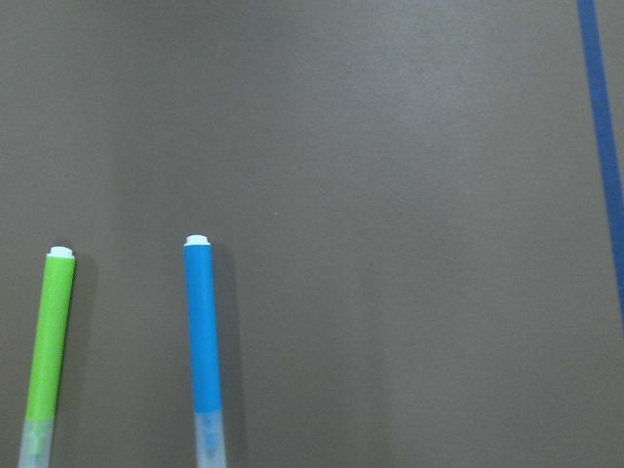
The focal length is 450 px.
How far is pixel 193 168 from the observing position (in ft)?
0.91

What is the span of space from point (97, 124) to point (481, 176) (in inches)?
9.41

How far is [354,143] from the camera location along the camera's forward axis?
0.890 feet

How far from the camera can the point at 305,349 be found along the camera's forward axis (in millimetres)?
259

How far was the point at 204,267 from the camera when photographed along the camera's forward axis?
0.851ft

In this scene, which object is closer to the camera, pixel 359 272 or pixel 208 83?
pixel 359 272

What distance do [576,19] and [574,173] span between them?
0.10 m

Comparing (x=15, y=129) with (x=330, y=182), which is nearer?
(x=330, y=182)

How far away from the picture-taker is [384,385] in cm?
25.3

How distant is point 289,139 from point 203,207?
66 mm

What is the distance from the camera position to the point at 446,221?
0.858 ft

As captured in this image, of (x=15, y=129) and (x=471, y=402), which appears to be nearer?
(x=471, y=402)

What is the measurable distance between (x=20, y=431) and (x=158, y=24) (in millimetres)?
265

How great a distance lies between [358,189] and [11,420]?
249 millimetres

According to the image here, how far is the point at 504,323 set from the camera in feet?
0.83

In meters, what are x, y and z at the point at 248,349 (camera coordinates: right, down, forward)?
(-0.037, 0.068, 0.262)

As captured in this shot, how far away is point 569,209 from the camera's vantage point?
0.843ft

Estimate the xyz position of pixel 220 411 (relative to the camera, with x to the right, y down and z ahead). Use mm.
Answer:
(-52, 102, 256)

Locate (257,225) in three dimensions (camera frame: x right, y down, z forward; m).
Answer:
(-0.033, -0.004, 0.270)

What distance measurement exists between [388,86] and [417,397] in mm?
183

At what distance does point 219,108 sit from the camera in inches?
11.04
